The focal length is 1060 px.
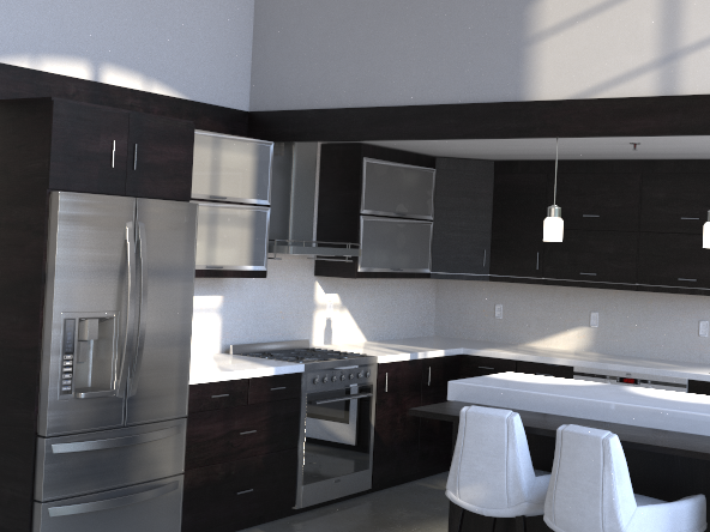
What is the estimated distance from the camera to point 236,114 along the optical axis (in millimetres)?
6589

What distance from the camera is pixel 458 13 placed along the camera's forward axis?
19.0ft

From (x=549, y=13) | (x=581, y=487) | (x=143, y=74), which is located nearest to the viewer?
(x=581, y=487)

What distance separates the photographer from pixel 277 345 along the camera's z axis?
6.91 metres

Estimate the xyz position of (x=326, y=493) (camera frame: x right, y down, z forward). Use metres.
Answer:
(-0.17, 1.37, 6.47)

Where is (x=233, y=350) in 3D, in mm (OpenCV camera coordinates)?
(-739, 514, 6580)

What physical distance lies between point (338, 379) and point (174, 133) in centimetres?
194

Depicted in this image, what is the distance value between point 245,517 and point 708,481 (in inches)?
103

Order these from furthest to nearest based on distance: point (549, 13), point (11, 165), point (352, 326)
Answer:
point (352, 326), point (549, 13), point (11, 165)

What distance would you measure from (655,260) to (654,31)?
239 centimetres

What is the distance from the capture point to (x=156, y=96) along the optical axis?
239 inches

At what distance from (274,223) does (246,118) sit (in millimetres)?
680

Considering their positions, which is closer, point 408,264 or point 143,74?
point 143,74

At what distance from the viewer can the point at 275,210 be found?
6726 millimetres

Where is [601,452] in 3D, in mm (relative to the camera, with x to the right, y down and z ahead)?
(917, 694, 3929)

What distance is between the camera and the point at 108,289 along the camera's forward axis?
198 inches

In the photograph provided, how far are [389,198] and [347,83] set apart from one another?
4.33ft

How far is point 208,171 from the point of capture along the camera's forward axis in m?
5.97

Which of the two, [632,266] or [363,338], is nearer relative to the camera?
[632,266]

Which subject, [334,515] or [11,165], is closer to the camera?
[11,165]

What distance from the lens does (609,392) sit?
16.2 feet

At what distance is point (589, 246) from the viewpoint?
7449 millimetres

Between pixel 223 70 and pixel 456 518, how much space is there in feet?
10.7
